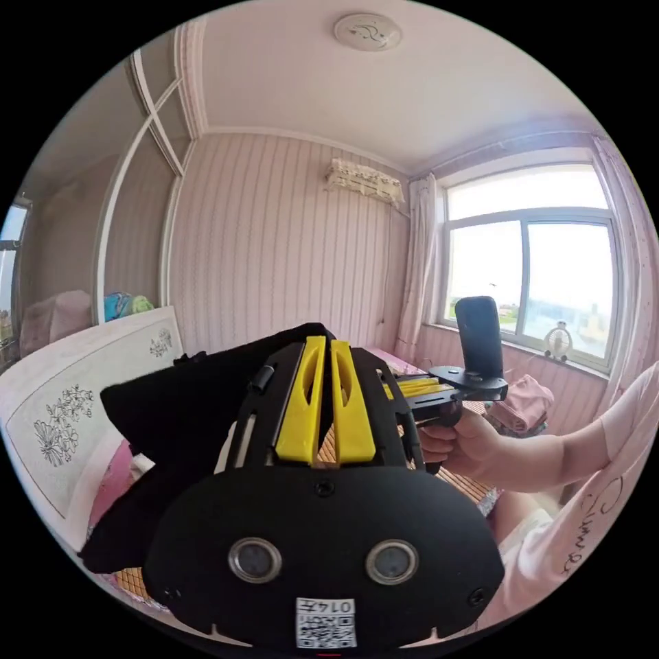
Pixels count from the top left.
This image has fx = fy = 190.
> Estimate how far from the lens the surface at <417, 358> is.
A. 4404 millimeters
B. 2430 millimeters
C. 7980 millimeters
B
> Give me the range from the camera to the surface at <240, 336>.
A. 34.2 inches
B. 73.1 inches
B
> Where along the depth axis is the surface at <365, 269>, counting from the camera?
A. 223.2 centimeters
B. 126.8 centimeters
A
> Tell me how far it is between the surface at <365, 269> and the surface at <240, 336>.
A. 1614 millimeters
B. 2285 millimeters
A
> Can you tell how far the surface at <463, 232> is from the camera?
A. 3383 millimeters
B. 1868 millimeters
B
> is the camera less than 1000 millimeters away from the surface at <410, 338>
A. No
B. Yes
A
